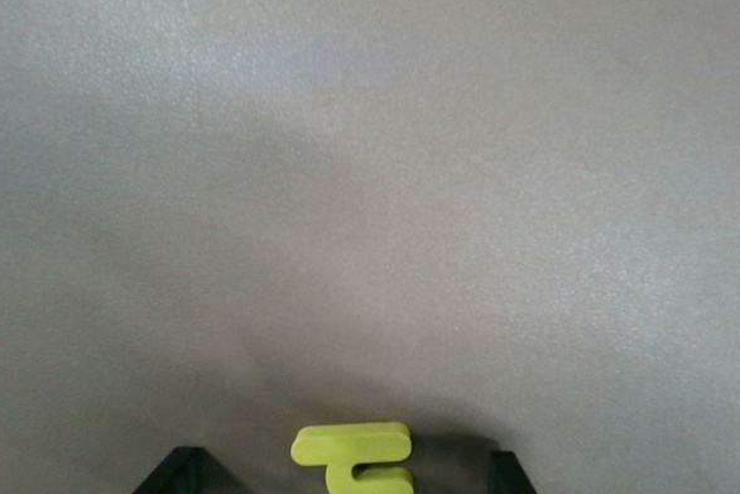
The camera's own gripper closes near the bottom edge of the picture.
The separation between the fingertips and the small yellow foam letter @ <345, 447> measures 3.3 cm.
